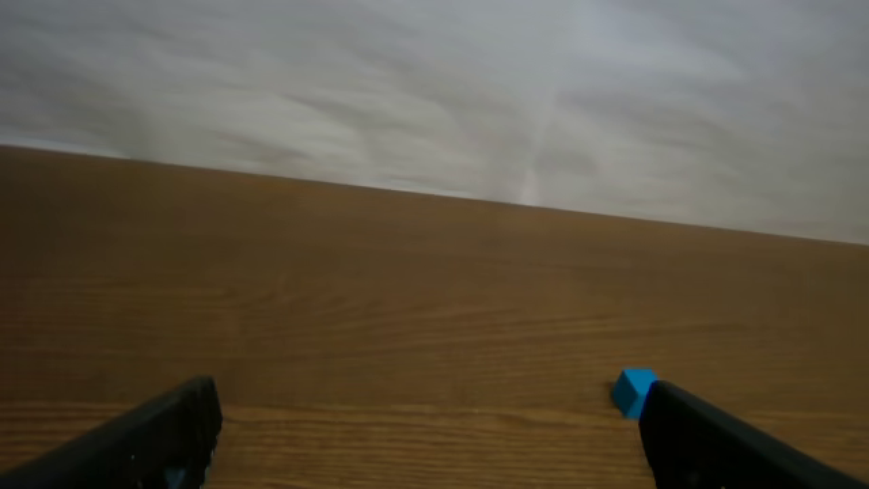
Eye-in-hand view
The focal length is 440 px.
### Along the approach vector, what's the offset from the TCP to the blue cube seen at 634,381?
Roughly 0.200m ahead of the tips.

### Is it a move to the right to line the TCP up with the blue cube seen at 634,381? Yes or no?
yes

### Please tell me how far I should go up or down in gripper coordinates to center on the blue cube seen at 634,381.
The gripper should go 0.175m down.

